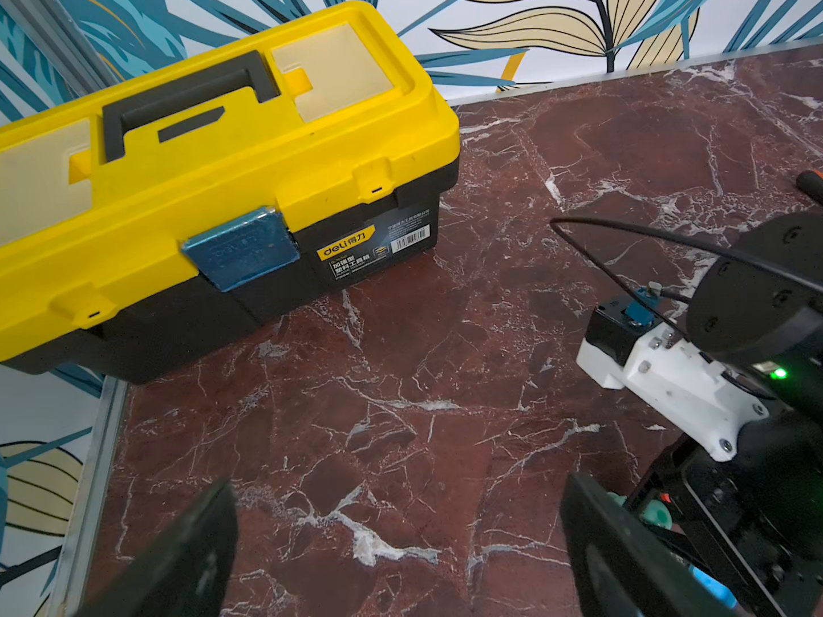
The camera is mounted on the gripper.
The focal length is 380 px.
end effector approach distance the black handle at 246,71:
11 inches
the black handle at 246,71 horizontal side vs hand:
left
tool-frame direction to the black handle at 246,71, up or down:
up
